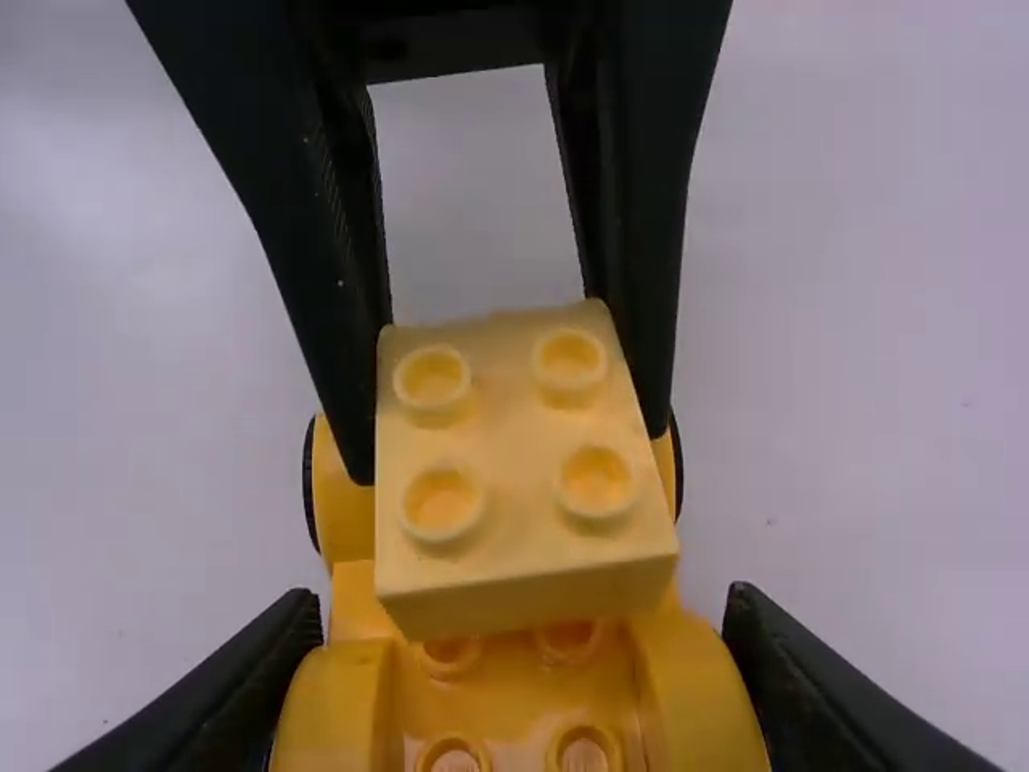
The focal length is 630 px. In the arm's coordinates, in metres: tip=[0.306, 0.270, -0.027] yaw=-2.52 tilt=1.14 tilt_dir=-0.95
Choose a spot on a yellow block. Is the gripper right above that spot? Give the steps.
Yellow block: at (523, 505)
Spot straight below the gripper: (521, 624)
Error right in the picture ≈ 0.000 m
Error up in the picture ≈ 0.002 m
Picture right, in the arm's axes = (cos(yaw), sin(yaw)) = (cos(-2.52), sin(-2.52)) = (-0.813, -0.582)
Picture up, in the arm's axes = (-sin(yaw), cos(yaw)) = (0.582, -0.813)
Move = error right × picture right + error up × picture up = 0.000 × (-0.813, -0.582) + 0.002 × (0.582, -0.813) = (0.001, -0.002) m
Target = tip + move = (0.306, 0.270) + (0.001, -0.002) = (0.307, 0.268) m
Length of the move = √(0.001² + (-0.002)²) = 0.002 m
Lined up (within 0.02 m)? 0.002 < 0.02, so yes
